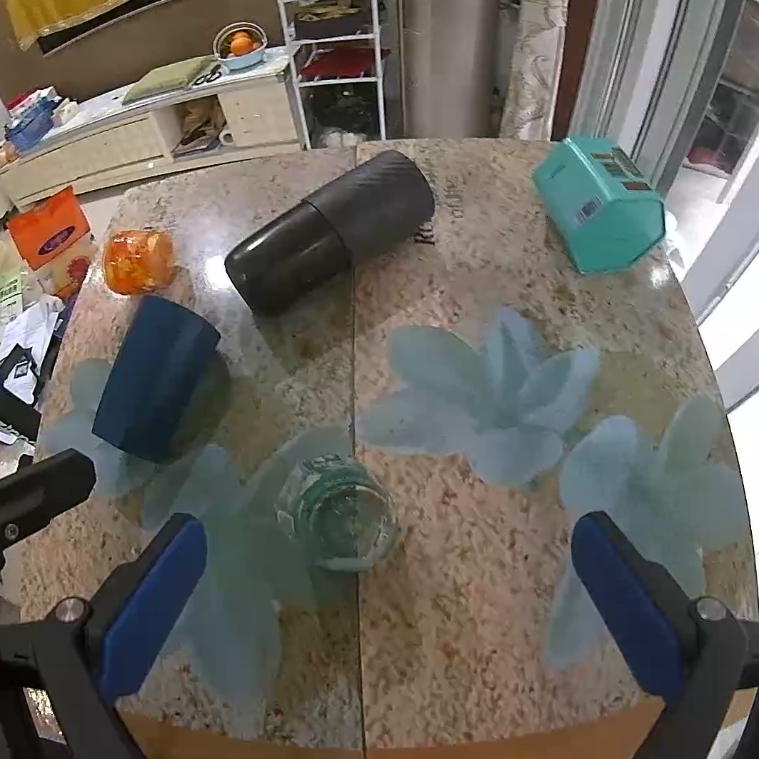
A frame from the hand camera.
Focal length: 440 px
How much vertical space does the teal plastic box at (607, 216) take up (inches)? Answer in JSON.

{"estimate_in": 3.9}

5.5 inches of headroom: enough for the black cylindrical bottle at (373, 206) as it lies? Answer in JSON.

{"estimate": true}

